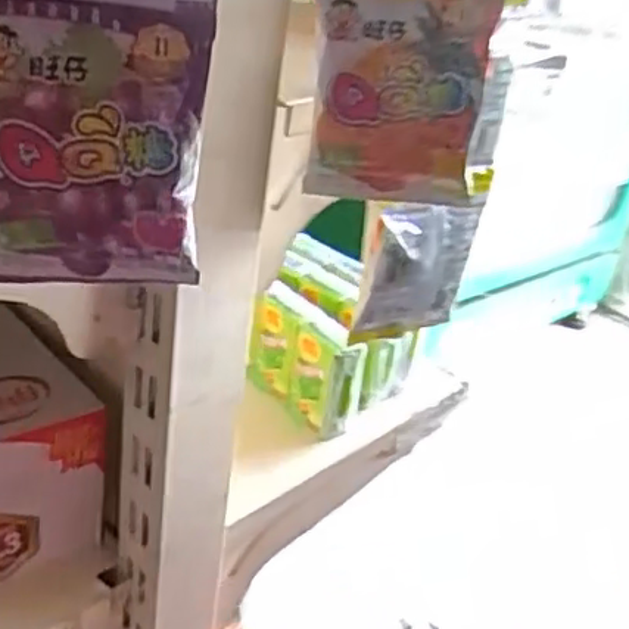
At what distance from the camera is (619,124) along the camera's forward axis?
6.302ft

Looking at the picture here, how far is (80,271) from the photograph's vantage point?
1.170 feet

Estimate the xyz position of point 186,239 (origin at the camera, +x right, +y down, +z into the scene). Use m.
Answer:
(-0.053, -0.031, 0.345)

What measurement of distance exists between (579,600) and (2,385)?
1.43 meters

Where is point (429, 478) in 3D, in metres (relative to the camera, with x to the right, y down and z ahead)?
(0.172, 0.245, 1.259)

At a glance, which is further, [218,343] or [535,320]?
[535,320]

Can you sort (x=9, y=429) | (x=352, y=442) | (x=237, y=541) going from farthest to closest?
(x=352, y=442) → (x=237, y=541) → (x=9, y=429)

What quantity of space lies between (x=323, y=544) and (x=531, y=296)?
1.04m

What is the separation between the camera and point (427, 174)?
0.45 meters

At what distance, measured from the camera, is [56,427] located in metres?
0.49

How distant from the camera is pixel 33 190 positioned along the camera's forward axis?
327 mm

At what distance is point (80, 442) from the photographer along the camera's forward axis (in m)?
0.51

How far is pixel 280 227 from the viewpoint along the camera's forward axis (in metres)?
0.51

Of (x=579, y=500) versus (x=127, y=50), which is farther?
(x=579, y=500)

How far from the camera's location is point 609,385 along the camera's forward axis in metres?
2.10

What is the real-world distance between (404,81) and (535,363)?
5.456 ft

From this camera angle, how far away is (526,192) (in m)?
1.71

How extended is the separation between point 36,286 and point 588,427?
1861 millimetres

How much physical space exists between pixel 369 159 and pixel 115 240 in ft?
0.53

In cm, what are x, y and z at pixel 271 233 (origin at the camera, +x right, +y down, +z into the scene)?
(-2.6, -4.9, 51.1)

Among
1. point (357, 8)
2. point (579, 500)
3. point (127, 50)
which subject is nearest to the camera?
point (127, 50)

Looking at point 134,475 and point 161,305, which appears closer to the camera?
point 161,305

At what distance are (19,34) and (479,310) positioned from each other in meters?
1.56
